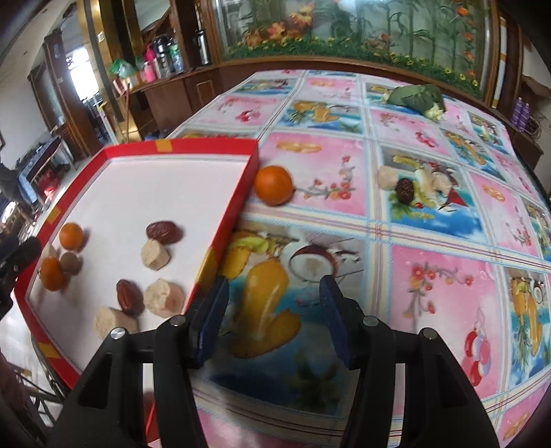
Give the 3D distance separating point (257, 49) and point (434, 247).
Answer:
1.375 m.
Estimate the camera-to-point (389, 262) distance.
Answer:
0.137 m.
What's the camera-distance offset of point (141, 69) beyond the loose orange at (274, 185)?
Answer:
0.935 m.
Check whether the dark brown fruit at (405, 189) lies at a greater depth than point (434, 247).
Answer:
Yes.
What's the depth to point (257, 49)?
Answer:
0.944 m.
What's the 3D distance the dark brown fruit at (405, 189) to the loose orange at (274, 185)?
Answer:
0.118 m.
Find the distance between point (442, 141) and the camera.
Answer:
0.241 m.
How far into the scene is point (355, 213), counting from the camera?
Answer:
0.168 m.
